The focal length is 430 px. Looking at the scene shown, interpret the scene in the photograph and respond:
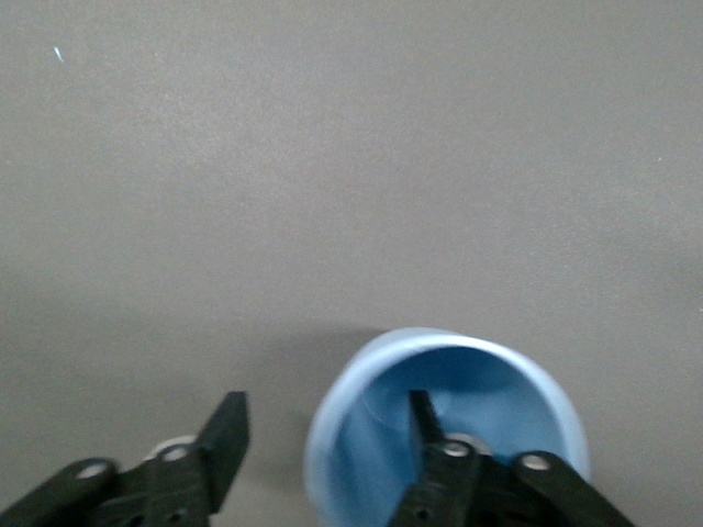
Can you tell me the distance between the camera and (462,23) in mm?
230

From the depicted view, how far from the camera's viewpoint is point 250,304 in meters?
0.225

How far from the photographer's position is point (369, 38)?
22.9cm

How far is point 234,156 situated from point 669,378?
261 mm

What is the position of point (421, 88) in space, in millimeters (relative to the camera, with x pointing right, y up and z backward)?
(36, 97, -229)

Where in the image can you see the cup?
[342,440]

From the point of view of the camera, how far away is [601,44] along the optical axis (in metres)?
0.231

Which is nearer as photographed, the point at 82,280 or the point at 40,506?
the point at 40,506

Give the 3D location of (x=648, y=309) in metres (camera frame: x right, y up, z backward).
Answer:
(0.158, -0.022, -0.227)

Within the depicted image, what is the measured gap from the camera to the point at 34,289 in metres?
0.223

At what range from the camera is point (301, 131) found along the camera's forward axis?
0.228m

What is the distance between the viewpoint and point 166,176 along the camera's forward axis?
8.90 inches

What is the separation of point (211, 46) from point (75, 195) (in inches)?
4.27

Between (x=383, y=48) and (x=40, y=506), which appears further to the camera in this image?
(x=383, y=48)

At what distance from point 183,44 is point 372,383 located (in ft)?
0.671

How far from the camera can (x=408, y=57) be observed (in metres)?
0.229

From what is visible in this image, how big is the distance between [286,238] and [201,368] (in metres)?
0.081
